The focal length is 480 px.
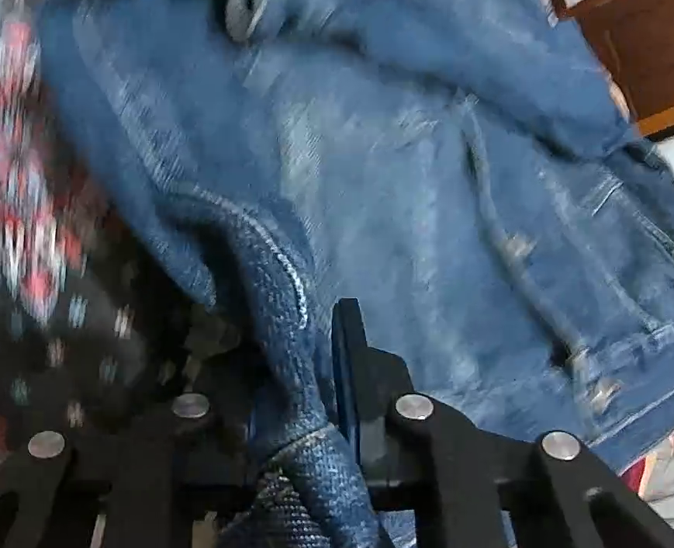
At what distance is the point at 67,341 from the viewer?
0.14m

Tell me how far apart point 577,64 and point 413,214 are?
0.29 meters

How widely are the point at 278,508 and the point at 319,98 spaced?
0.15m

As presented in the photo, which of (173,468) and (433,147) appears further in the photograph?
(433,147)

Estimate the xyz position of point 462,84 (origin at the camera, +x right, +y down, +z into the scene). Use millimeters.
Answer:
(75, -108, 256)

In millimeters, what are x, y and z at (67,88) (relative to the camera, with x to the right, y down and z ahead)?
(-77, -51, 113)

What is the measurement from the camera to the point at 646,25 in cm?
155.6

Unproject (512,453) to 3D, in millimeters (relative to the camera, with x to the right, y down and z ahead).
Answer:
(31, 32, 76)

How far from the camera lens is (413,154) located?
211mm

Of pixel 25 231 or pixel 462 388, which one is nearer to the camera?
pixel 25 231

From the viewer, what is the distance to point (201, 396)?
0.277 feet

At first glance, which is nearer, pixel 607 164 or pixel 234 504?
pixel 234 504

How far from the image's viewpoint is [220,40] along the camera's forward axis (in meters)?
0.15

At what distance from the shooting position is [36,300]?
133 mm

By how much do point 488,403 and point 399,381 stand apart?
0.372 ft

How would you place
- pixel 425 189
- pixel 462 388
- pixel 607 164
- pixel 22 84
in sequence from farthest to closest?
pixel 607 164
pixel 425 189
pixel 462 388
pixel 22 84

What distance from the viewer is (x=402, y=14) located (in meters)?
0.22

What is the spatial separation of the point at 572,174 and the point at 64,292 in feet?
1.09

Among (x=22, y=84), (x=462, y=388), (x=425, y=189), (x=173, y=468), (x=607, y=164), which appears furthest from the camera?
(x=607, y=164)

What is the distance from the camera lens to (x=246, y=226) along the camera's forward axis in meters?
0.10

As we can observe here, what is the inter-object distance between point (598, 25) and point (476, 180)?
217.6 centimetres

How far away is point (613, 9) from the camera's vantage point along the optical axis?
66.03 inches

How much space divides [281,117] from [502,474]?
0.14m
